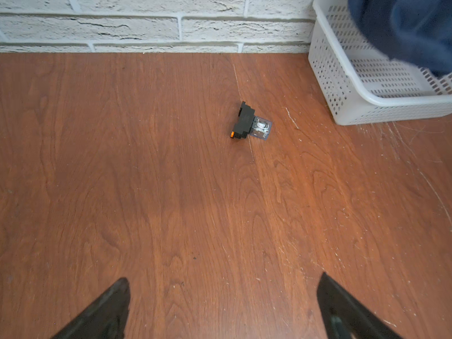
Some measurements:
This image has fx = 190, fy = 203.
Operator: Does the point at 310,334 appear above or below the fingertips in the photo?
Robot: Below.
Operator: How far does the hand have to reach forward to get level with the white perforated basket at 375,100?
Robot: 267 millimetres.
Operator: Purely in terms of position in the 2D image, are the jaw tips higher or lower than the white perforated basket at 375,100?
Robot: Lower.
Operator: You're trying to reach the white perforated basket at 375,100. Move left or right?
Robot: Right.
